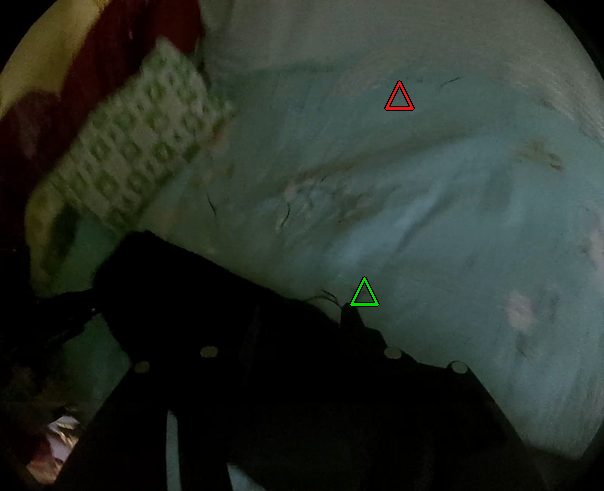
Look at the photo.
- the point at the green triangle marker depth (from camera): 16.1 cm.
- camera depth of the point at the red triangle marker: 19.2 cm.
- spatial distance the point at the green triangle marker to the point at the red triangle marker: 20.7 cm.
